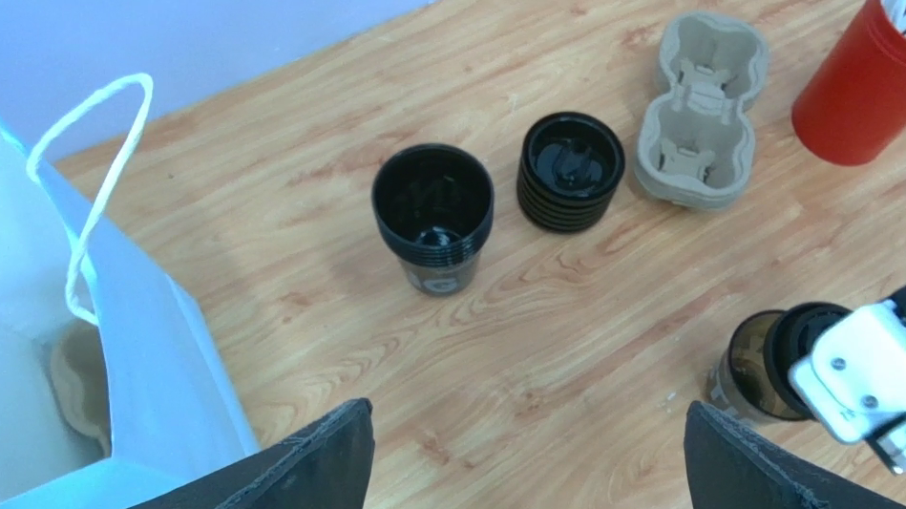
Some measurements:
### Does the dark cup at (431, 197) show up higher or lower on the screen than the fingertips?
higher

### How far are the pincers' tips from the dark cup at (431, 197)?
~38.8 centimeters

